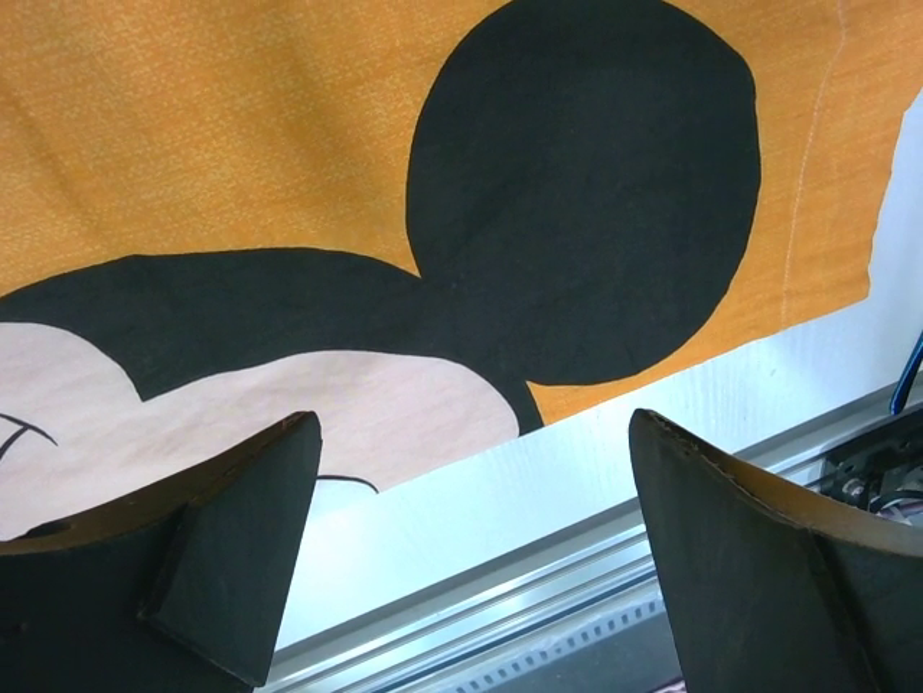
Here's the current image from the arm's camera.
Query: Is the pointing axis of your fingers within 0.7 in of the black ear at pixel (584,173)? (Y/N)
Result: N.
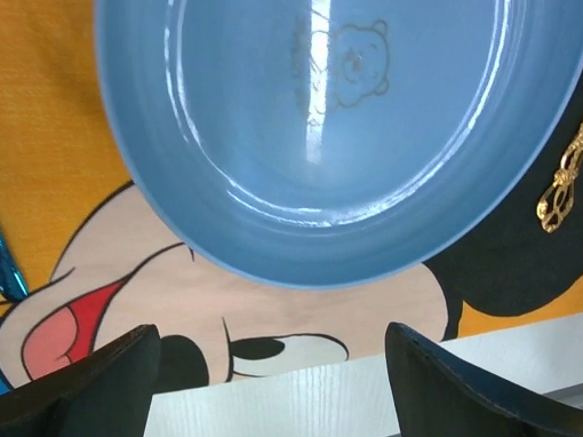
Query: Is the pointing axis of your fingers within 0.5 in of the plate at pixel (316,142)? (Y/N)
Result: N.
